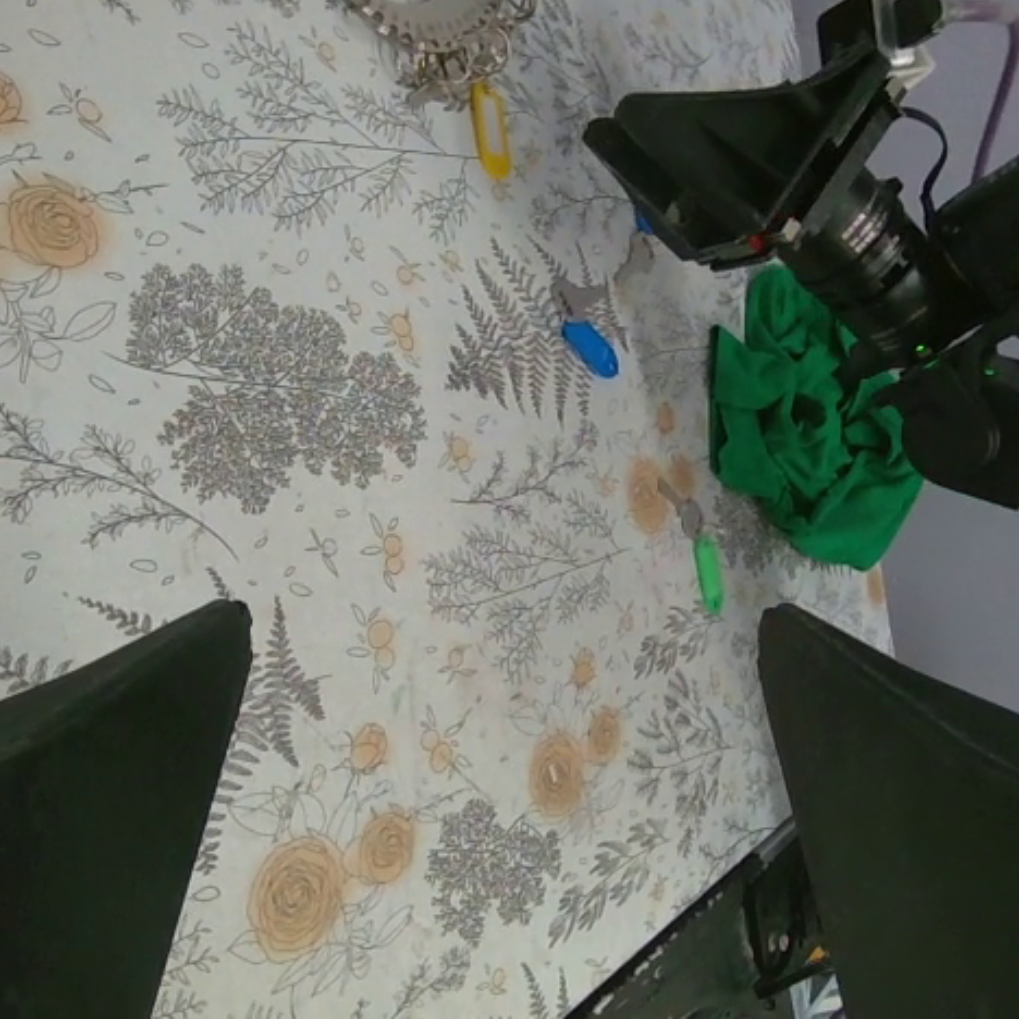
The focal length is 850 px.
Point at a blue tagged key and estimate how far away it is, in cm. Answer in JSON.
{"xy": [593, 349], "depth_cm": 46.4}
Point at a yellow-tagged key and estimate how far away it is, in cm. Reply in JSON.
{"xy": [486, 105], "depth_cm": 42.5}
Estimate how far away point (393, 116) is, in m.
0.379
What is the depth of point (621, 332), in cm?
49.9
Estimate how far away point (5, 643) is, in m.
0.239
